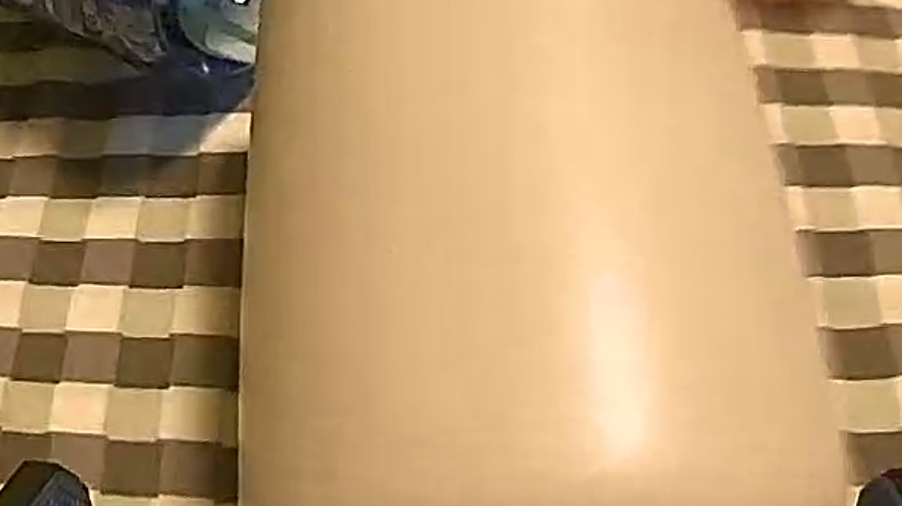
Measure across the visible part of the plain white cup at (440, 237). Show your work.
Actual span ≈ 6.4 cm
Opposite edges: (242, 255), (788, 207)
Span in pixels = √((788 − 242)² + (255 − 207)²) = 548 px
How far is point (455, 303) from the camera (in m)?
0.090
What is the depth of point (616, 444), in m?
0.083
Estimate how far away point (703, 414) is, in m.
0.086
